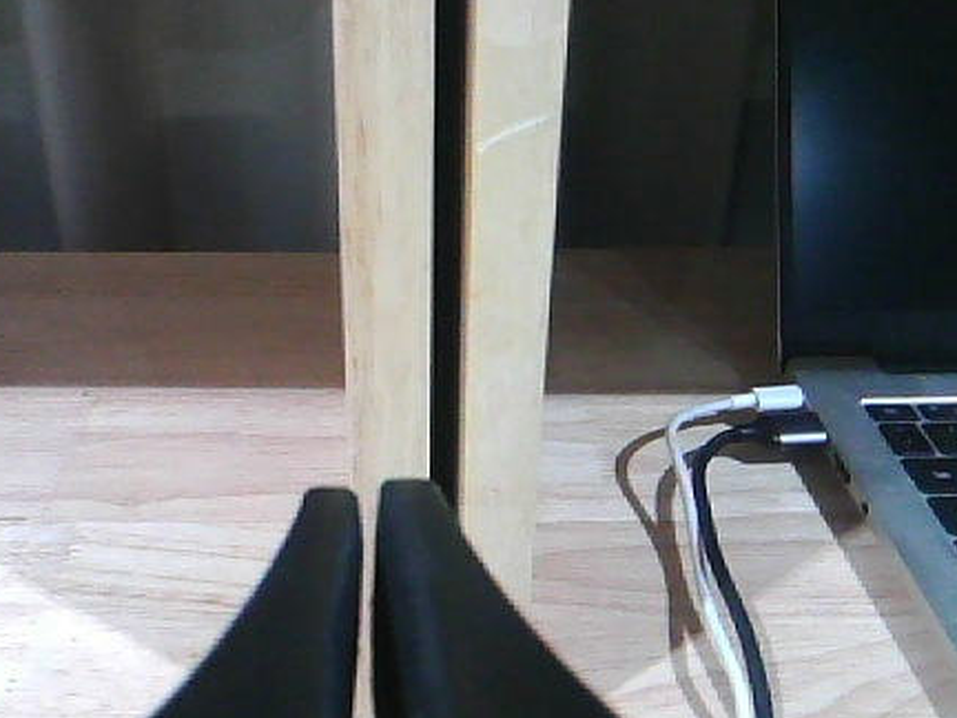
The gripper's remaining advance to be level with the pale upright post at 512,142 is 0.101 m.
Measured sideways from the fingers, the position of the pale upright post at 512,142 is 0.028 m to the right.
